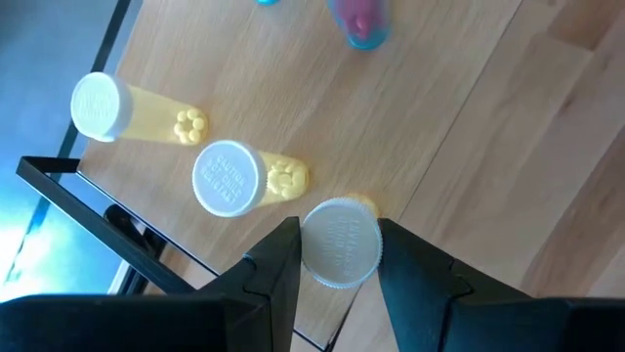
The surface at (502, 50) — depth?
~264 millimetres.

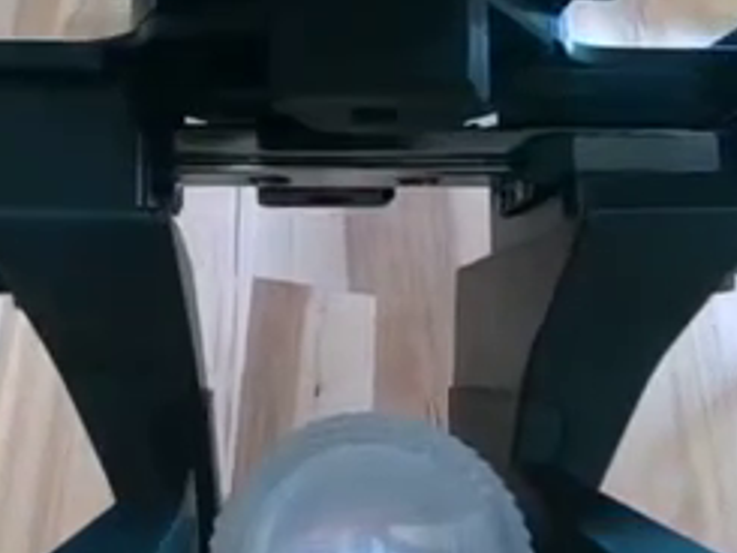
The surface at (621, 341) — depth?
~124 millimetres.

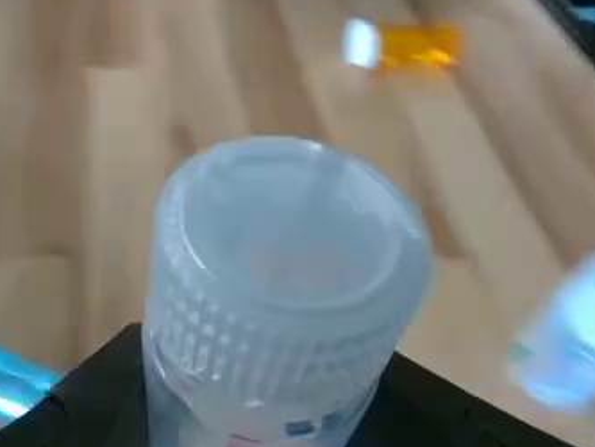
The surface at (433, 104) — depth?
~367 millimetres.

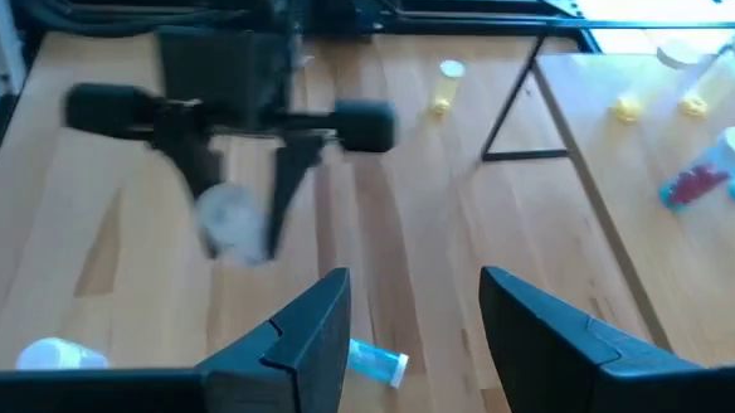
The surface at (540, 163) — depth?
~479 millimetres.

